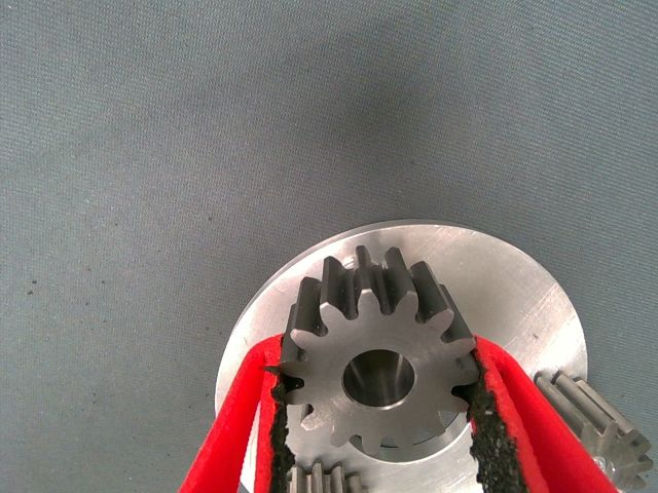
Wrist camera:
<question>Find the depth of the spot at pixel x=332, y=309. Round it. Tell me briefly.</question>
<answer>It's roughly 8 centimetres from the lens.</answer>
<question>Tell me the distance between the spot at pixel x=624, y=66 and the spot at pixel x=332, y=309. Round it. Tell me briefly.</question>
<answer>Best guess: 13 centimetres.</answer>
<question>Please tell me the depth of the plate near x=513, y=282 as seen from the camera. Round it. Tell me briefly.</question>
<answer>14 centimetres from the camera.</answer>
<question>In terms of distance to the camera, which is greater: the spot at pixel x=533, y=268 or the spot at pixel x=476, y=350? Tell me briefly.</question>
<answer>I'd go with the spot at pixel x=533, y=268.</answer>
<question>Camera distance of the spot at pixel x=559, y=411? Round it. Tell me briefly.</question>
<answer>About 14 centimetres from the camera.</answer>
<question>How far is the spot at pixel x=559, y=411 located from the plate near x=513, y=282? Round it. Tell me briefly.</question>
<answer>Just about 5 centimetres.</answer>
